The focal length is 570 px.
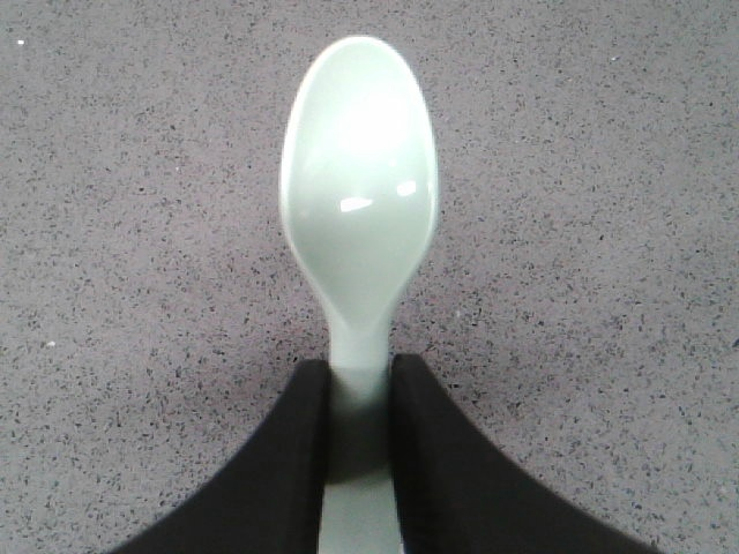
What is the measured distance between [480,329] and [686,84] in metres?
0.220

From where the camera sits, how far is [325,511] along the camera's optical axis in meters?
0.118

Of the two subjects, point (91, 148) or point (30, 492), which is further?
point (91, 148)

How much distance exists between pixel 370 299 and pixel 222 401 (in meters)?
0.220

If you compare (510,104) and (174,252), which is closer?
(174,252)

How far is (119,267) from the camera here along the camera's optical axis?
33.8cm

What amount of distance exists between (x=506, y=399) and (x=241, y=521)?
27.0 cm

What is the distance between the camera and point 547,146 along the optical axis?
1.199 ft

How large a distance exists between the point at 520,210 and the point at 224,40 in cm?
22.8

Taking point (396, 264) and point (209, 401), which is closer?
point (396, 264)

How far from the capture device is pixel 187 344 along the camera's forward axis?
1.058ft

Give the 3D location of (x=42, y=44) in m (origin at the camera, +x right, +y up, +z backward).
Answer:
(-0.213, 0.142, -0.391)

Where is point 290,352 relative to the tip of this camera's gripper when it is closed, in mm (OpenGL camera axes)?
(-37, -26, -200)

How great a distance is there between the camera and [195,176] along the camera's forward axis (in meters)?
0.358

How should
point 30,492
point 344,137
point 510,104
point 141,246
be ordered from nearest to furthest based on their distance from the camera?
point 344,137 < point 30,492 < point 141,246 < point 510,104

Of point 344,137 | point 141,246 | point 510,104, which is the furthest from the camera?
point 510,104

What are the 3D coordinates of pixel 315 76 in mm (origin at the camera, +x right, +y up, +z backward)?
(-8, 37, -119)

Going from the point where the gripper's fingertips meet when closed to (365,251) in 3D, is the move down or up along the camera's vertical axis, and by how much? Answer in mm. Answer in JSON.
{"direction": "up", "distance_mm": 30}

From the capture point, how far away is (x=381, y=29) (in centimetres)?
39.6

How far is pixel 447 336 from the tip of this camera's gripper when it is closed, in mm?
211

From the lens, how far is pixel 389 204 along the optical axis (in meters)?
0.121

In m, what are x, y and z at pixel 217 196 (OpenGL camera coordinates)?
(-0.085, 0.035, -0.353)

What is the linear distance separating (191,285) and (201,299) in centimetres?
1.1

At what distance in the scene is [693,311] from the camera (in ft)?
1.080

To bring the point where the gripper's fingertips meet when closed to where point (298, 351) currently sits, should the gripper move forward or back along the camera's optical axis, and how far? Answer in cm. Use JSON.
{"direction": "forward", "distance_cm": 20.0}

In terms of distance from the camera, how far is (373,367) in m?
0.116

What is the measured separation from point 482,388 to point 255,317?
0.434 ft
